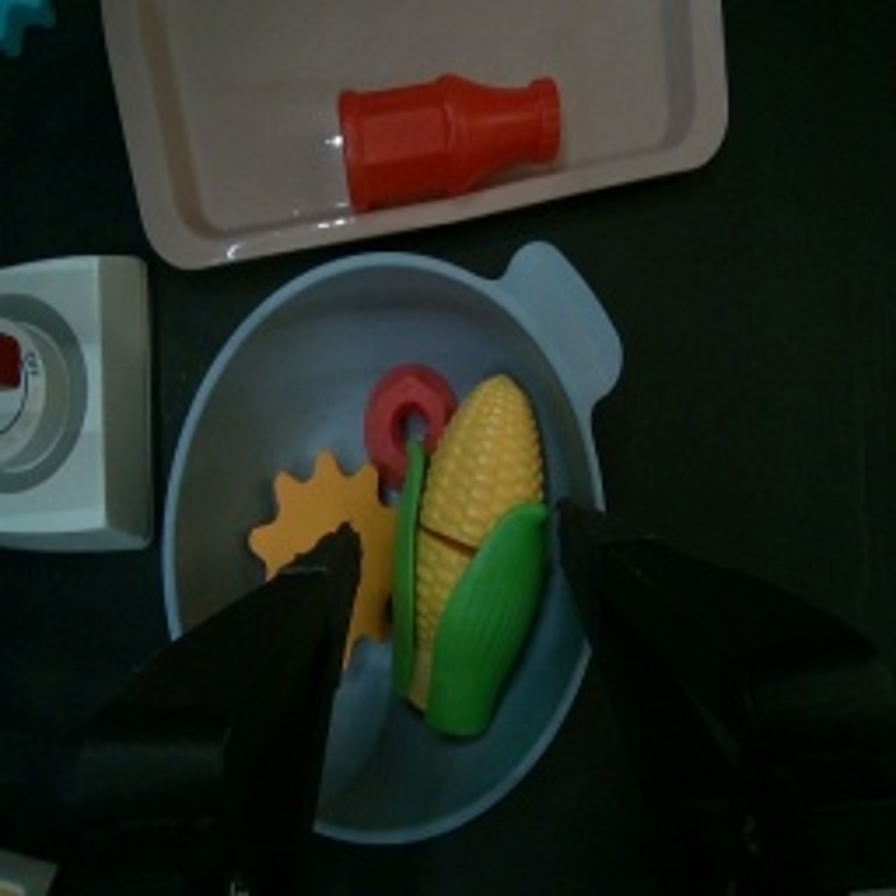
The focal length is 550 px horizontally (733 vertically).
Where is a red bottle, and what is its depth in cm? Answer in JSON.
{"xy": [456, 134], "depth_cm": 19.3}
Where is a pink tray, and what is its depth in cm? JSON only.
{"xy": [211, 194], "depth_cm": 20.9}
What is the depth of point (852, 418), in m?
0.22
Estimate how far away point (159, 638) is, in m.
0.20
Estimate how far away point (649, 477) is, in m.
0.22
